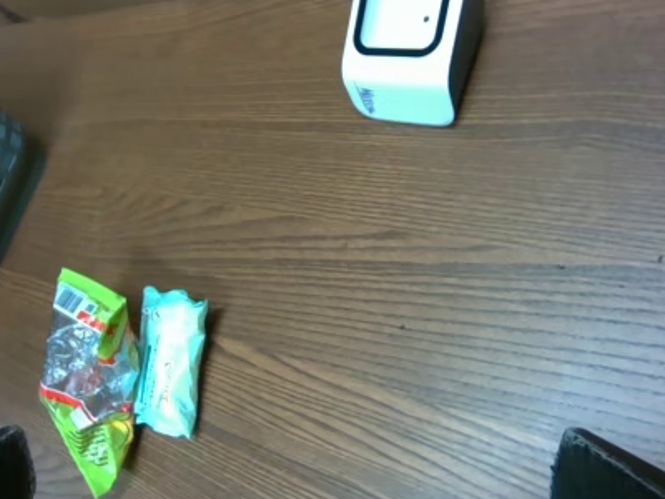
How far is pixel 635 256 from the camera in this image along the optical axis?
1.179 feet

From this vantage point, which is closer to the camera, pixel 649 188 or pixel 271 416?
pixel 649 188

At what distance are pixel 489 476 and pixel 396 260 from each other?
165 mm

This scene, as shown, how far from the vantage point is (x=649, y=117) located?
1.256 feet

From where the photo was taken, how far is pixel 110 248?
571mm

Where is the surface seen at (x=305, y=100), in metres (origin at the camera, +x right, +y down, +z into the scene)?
(-0.027, -0.142, 0.518)

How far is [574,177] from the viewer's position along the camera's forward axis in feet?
1.28

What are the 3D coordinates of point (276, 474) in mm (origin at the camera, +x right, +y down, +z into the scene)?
(-44, 175, 412)

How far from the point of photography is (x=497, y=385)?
0.37 m

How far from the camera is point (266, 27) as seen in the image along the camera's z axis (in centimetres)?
57.3

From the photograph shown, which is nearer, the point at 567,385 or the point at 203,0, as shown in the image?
the point at 567,385

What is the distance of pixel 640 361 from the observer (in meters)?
0.34

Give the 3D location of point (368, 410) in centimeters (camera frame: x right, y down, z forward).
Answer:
(2.6, 11.8, 39.9)

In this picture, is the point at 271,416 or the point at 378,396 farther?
the point at 271,416

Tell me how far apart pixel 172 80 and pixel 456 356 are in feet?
1.47

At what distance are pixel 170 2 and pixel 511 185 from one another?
19.52 inches

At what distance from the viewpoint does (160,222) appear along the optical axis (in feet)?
1.81

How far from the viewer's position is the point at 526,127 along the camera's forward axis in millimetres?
417

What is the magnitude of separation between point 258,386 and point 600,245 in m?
0.28

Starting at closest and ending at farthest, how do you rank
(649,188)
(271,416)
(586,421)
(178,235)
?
(586,421), (649,188), (271,416), (178,235)

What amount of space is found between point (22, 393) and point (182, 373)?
249 millimetres

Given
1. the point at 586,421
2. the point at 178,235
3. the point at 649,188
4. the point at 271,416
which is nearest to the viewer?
the point at 586,421

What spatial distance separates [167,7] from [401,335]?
20.39 inches
